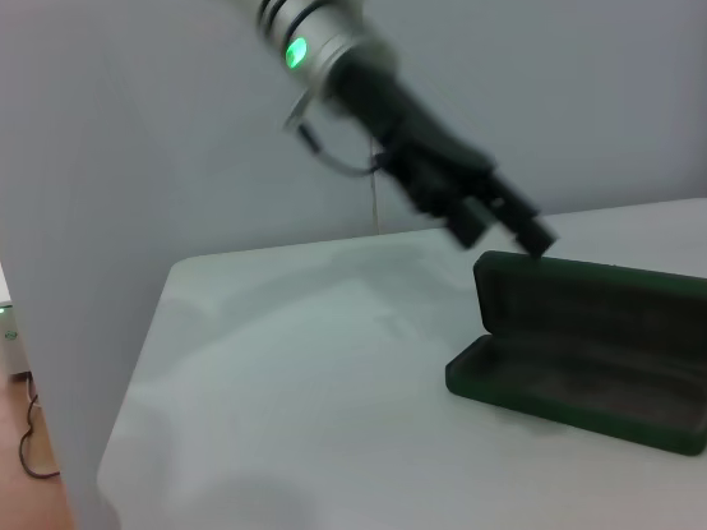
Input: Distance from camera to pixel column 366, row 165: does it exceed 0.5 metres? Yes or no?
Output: Yes.
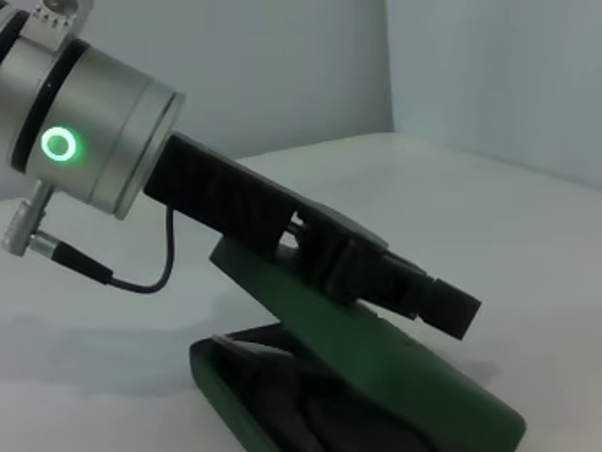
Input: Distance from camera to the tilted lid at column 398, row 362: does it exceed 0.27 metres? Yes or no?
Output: Yes.
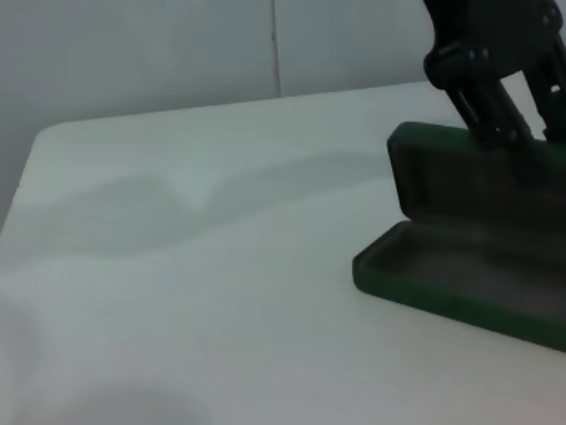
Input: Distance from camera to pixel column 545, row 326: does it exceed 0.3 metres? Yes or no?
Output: Yes.
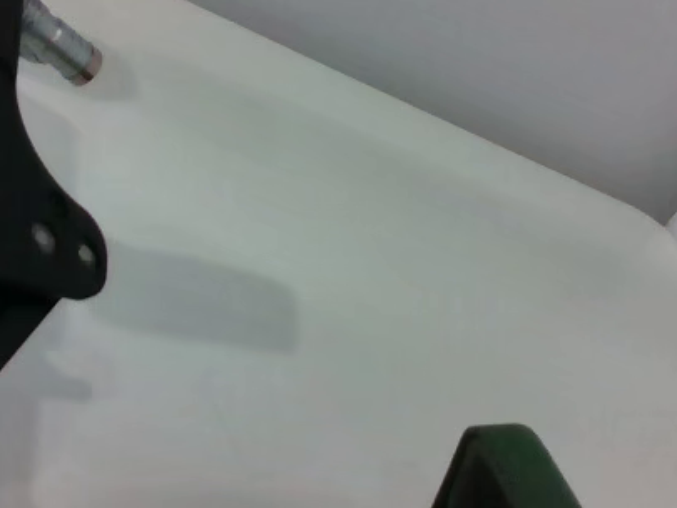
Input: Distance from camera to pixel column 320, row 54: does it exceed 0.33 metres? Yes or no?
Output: Yes.
